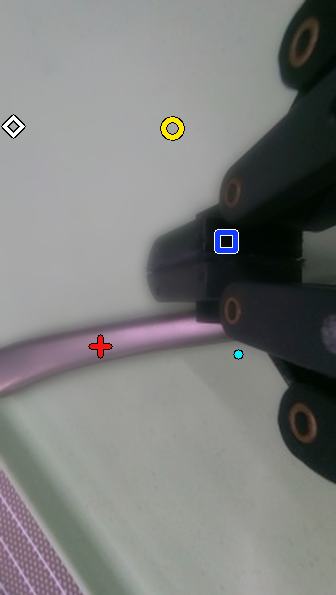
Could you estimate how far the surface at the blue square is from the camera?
about 0.078 metres

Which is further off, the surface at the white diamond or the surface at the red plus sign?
the surface at the white diamond

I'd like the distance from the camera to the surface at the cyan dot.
about 0.107 metres

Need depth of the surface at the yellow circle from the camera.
about 0.122 metres

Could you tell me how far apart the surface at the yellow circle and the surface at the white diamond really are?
about 0.073 metres

